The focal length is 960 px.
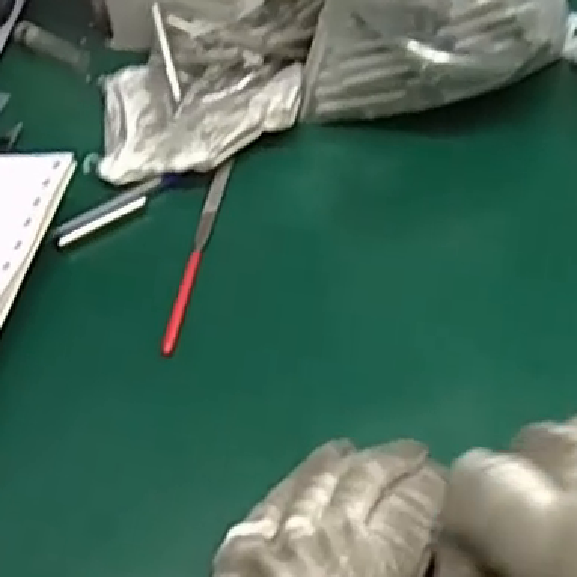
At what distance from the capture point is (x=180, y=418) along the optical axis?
1.590 feet

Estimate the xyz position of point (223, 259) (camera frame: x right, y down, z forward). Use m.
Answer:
(-0.034, -0.015, 0.499)

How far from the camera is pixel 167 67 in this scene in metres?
0.524

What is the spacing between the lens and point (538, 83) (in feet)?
1.764

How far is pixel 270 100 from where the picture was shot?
0.494 m

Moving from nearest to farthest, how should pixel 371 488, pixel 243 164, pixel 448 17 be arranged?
pixel 371 488, pixel 448 17, pixel 243 164

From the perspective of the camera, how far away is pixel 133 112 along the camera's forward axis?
525 mm

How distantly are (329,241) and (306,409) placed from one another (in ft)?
0.300

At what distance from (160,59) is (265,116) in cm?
8.8

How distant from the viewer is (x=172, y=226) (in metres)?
0.481

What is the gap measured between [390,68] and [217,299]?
0.147 meters

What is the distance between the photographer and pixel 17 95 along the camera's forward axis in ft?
1.819

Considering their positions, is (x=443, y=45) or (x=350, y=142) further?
(x=350, y=142)

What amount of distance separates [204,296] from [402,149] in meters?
0.141

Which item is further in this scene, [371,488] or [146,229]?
[146,229]

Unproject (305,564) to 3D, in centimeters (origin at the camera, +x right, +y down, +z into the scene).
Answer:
(0.5, 8.4, 30.0)

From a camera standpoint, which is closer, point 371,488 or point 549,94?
point 371,488

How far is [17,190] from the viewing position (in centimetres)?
44.9

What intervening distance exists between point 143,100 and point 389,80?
14.1 centimetres

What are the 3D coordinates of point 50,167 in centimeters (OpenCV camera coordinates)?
(-11.4, -5.8, 45.6)

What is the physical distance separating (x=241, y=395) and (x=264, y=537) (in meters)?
0.175

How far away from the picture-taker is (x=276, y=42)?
515mm

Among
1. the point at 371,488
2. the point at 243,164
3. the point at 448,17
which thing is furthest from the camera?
the point at 243,164
